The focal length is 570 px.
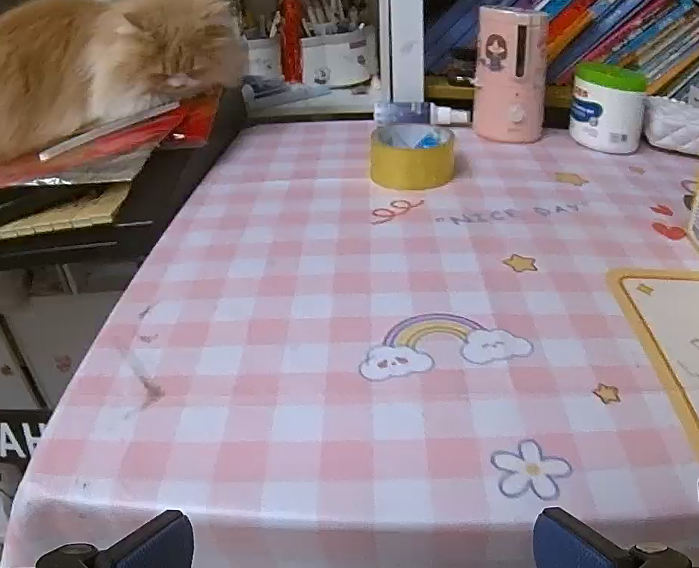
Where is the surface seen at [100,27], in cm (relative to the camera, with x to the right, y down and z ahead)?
(-28.0, -30.3, 56.1)

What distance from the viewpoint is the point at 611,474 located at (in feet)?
0.82

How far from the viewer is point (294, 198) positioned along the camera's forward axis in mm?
526

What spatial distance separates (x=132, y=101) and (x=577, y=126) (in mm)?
518

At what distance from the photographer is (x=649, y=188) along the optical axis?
55.0 cm

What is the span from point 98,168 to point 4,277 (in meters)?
0.64

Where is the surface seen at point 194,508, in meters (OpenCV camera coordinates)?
(-0.074, 0.103, 0.246)

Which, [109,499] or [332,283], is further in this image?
[332,283]

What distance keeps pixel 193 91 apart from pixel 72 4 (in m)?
0.21

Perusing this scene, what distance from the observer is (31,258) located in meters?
0.52

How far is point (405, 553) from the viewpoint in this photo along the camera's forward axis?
9.49 inches

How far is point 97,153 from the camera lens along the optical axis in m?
0.52

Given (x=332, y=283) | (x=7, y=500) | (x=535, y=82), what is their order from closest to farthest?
1. (x=332, y=283)
2. (x=535, y=82)
3. (x=7, y=500)

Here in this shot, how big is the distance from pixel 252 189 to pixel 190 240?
0.347 feet

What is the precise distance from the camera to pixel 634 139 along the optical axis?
0.63m

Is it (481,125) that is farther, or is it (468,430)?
(481,125)

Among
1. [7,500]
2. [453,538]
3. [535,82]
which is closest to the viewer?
[453,538]

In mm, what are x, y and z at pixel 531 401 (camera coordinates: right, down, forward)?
(99, 62, 295)

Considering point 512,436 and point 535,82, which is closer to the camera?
point 512,436

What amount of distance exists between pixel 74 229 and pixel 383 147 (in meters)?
0.30

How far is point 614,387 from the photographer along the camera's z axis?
0.30m

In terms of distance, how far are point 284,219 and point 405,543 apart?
12.48 inches

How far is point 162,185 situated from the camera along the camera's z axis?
21.21 inches
